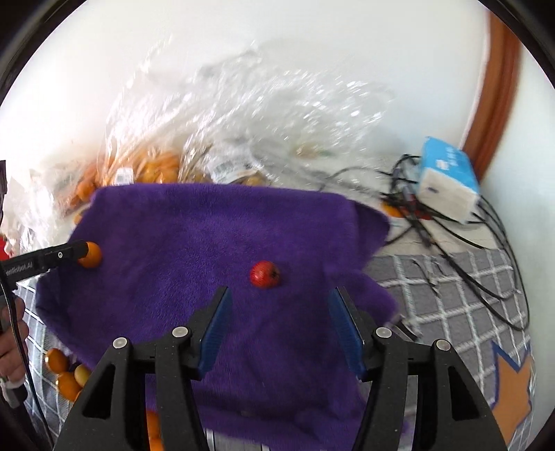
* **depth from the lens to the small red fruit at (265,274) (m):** 0.16
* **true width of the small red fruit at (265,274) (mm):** 24
